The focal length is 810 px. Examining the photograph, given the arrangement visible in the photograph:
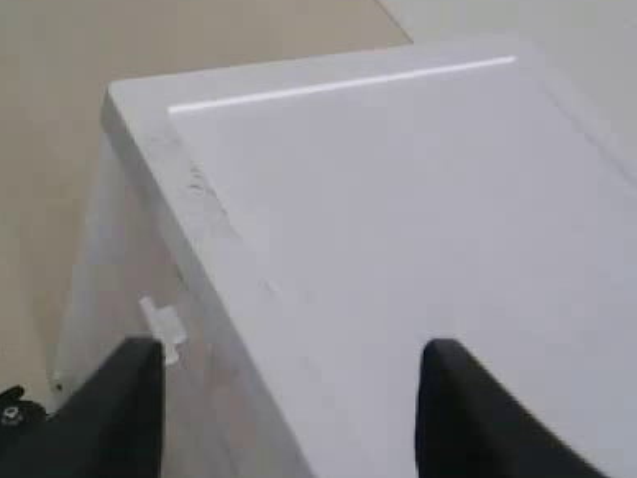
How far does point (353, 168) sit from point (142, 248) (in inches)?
3.83

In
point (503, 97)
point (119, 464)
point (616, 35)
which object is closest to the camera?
point (119, 464)

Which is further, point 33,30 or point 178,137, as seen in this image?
point 33,30

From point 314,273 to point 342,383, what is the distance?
0.045 meters

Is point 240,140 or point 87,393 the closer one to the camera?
point 87,393

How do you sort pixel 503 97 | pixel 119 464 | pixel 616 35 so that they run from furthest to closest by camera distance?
pixel 616 35, pixel 503 97, pixel 119 464

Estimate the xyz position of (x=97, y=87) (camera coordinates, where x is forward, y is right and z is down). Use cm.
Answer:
(65.0, -18.0, -12.3)

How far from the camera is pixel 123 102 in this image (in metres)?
0.320

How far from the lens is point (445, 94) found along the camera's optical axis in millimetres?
399

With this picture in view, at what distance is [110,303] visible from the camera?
39.9 centimetres

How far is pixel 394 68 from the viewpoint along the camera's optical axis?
39.1 cm

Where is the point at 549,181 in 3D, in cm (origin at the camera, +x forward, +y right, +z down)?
(38.2, 10.9, -2.7)

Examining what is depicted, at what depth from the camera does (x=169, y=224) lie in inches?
11.85

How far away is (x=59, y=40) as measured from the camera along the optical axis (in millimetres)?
675

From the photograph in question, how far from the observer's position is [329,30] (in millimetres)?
809

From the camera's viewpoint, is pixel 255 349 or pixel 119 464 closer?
pixel 119 464

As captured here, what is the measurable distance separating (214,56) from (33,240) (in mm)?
265

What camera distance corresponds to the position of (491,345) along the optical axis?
308 millimetres

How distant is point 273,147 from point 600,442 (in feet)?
0.546

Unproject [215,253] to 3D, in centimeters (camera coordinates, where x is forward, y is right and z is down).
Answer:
(29.0, -3.7, 0.5)

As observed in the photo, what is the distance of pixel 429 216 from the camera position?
1.122ft

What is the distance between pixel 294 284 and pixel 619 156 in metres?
0.207

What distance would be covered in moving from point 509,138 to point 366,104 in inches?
2.94
